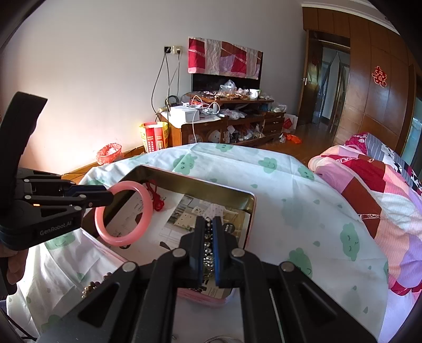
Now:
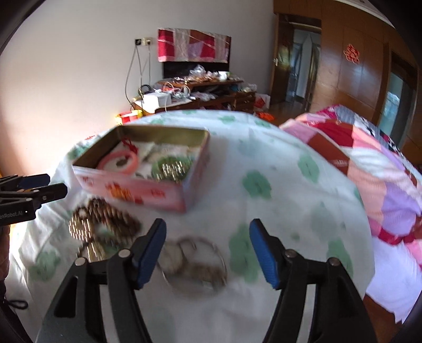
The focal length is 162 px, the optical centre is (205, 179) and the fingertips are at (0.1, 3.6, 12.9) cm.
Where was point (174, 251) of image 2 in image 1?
out of view
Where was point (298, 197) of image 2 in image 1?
[336, 282]
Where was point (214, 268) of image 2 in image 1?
out of view
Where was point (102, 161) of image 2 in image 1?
[117, 215]
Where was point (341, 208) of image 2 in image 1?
[370, 290]
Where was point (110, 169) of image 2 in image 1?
[128, 227]
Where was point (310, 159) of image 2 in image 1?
[353, 229]
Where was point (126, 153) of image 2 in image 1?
[149, 205]
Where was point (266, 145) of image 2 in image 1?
[310, 208]
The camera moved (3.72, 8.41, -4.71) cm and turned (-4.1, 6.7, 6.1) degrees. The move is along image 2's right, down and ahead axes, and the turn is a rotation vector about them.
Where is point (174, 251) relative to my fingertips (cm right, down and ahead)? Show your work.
In image 1: out of view, so can't triangulate
Depth ≈ 15.4 cm
Right of the camera ≈ -3.3 cm
Down from the camera ≈ 7.4 cm
From the fingertips = (right, down, depth) - fingertips = (-3.3, 7.4, 15.4) - (0.1, 3.6, 12.9) = (-3.4, 3.8, 2.5) cm
Between the fingers? no
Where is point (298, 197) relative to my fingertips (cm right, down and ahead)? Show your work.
In image 1: (336, 282)
Lens distortion: too large to triangulate
Depth ≈ 20.6 cm
Right of the camera ≈ 13.5 cm
Down from the camera ≈ 2.6 cm
From the fingertips = (right, down, depth) - fingertips = (13.5, 2.6, 20.6) - (0.1, 3.6, 12.9) = (13.4, -1.0, 7.7) cm
Between the fingers? no
